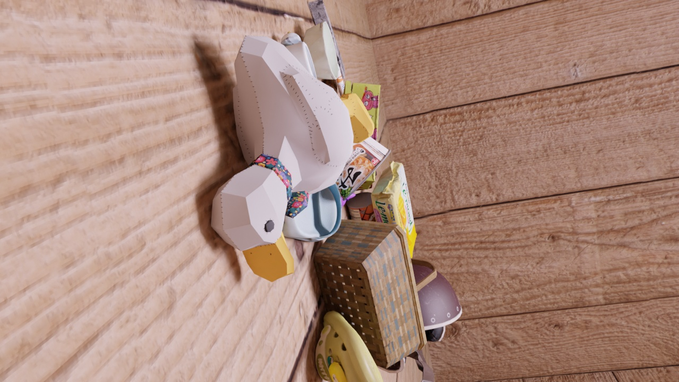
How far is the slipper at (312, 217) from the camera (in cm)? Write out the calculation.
Opposite edges: (285, 217), (341, 217)
True size across the line of sight ~ 8.7 cm
Apparent size = 341 - 285 = 56 px
Focal length ~ 490 px
Distance from the camera = focal length * true size / apparent size = 490 * 8.7 / 56 = 76.1 cm
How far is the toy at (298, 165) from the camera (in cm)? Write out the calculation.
Opposite edges: (354, 96), (253, 273)
True size across the line of sight ~ 23.3 cm
Apparent size = sqrt((354 - 253)**2 + (273 - 96)**2) = 204 px
Distance from the camera = focal length * true size / apparent size = 490 * 23.3 / 204 = 56.0 cm
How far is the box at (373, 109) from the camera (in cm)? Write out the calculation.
Opposite edges: (362, 83), (362, 189)
True size across the line of sight ~ 23.8 cm
Apparent size = 189 - 83 = 106 px
Distance from the camera = focal length * true size / apparent size = 490 * 23.8 / 106 = 110.0 cm
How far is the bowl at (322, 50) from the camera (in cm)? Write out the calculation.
Opposite edges: (314, 25), (334, 80)
True size across the line of sight ~ 11.9 cm
Apparent size = sqrt((334 - 314)**2 + (80 - 25)**2) = 59 px
Distance from the camera = focal length * true size / apparent size = 490 * 11.9 / 59 = 98.8 cm
